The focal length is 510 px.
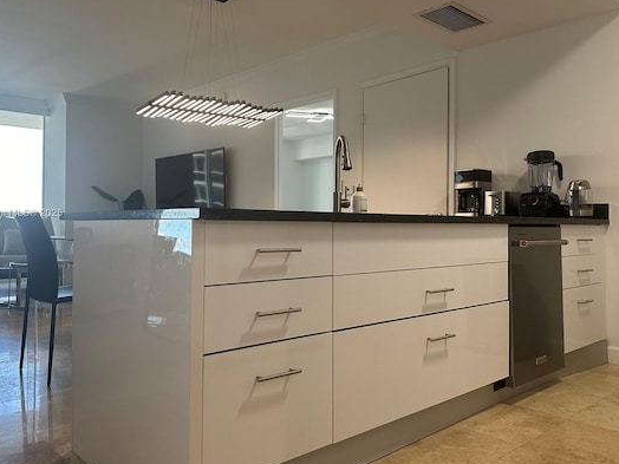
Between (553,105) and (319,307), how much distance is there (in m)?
2.75

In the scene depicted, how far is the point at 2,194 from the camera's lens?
7319 millimetres

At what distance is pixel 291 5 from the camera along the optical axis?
395 cm

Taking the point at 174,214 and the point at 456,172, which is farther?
the point at 456,172

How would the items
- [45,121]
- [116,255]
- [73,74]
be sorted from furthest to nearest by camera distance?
[45,121], [73,74], [116,255]

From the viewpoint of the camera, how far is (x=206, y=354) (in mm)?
1289

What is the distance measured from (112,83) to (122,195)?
1942mm

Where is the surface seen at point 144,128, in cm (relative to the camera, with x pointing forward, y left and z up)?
(782, 260, 164)

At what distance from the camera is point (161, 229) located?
138cm

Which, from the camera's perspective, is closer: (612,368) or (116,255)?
(116,255)

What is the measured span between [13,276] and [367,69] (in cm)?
559

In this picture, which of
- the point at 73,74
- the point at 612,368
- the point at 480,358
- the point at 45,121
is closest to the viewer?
the point at 480,358

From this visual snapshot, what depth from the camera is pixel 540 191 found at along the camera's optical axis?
129 inches

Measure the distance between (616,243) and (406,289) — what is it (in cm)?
208

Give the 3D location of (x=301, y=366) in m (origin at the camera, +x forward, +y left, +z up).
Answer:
(1.51, 0.02, -0.40)

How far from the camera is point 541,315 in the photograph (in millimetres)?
2579

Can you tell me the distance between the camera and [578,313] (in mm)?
2952

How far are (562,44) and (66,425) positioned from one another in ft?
12.0

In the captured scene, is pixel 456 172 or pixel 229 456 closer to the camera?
pixel 229 456

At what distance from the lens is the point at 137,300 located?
1.50 meters

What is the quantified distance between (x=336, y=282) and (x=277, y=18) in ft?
10.8

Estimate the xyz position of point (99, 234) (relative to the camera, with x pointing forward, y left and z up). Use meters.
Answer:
(1.73, 0.73, -0.01)

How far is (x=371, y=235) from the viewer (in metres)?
1.74
